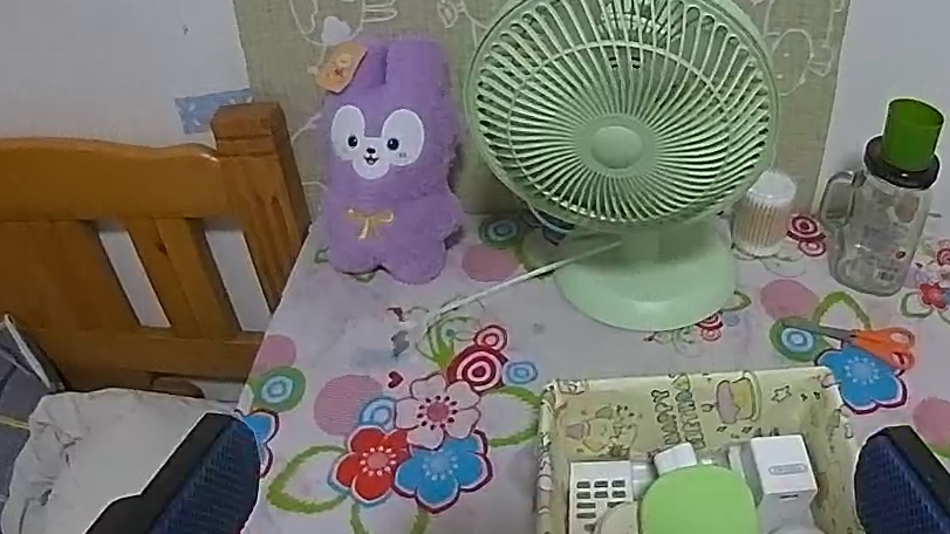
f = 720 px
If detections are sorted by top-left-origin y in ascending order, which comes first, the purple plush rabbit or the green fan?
the green fan
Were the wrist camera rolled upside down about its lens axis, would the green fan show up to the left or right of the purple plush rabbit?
left
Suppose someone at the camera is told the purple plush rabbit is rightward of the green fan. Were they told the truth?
no
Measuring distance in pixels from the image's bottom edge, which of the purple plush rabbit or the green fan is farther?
the green fan
